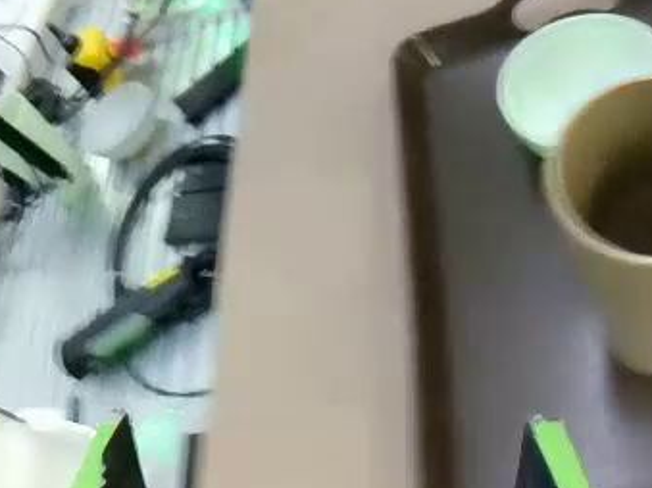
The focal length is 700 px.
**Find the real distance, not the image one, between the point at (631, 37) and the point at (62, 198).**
Best guess: 0.749 metres.

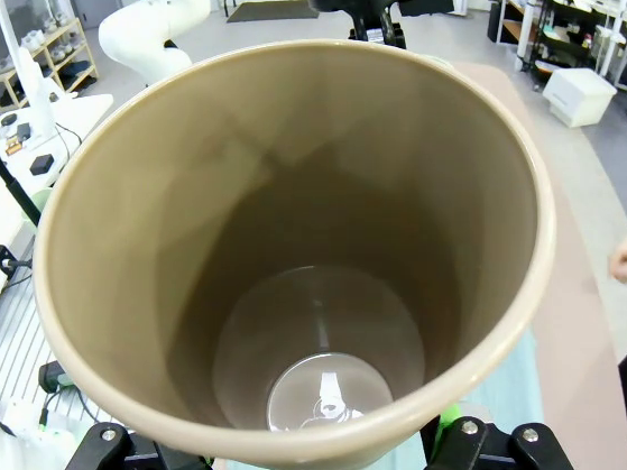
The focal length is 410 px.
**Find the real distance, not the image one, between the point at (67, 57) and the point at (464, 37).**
Best guess: 3.326 metres.

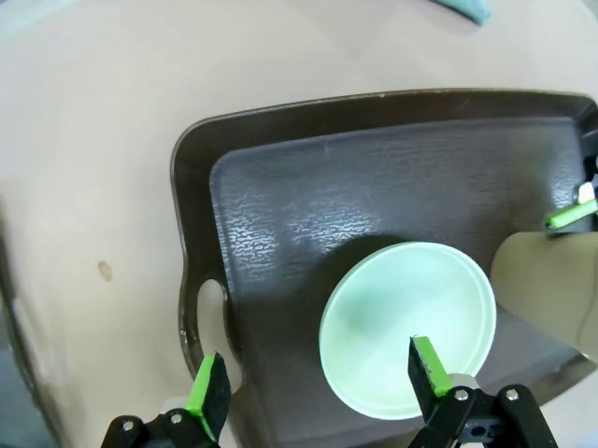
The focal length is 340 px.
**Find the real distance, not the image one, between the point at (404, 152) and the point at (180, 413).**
Best guess: 0.223 metres.

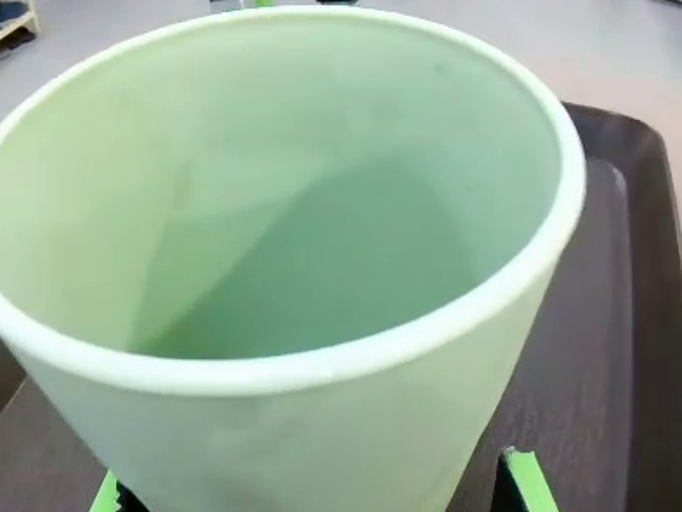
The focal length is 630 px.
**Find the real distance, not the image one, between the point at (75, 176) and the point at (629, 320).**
Best guess: 0.238 metres.

